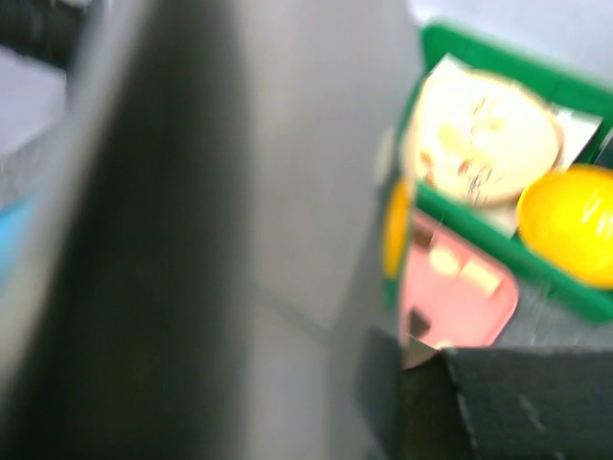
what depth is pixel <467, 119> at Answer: 46.3 centimeters
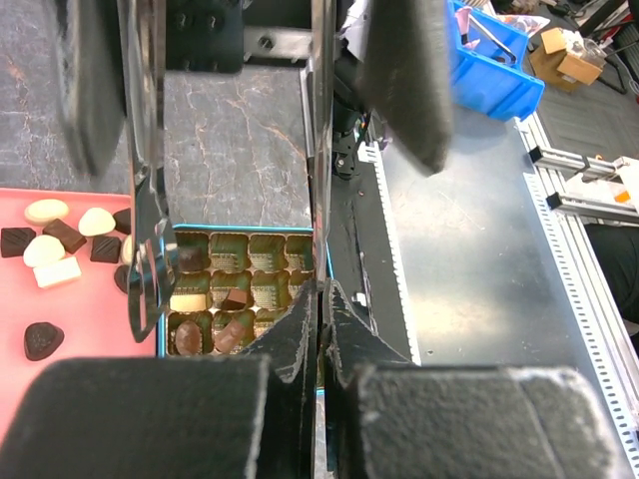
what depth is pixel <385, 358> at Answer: 7.7 centimeters
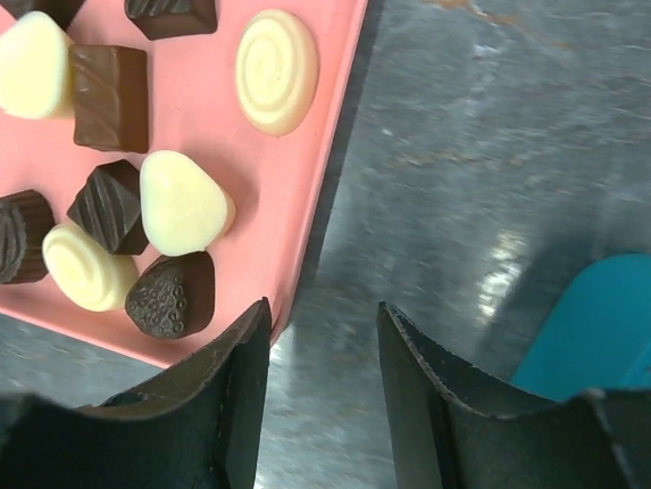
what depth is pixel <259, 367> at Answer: 11.9 centimeters
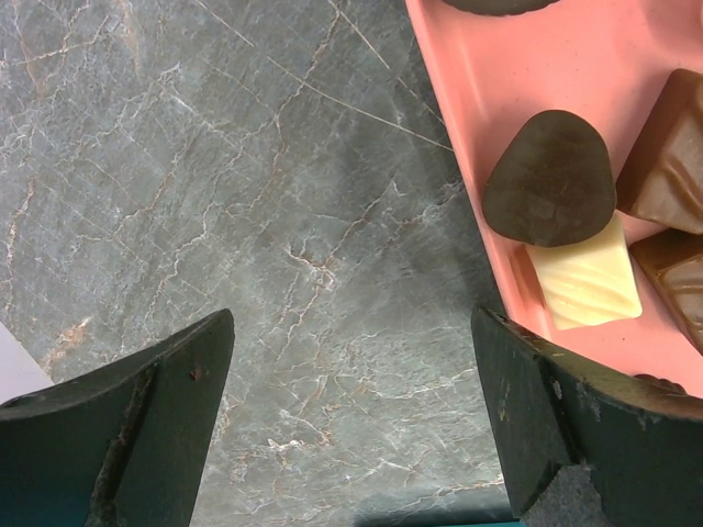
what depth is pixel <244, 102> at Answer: 14.2 centimeters
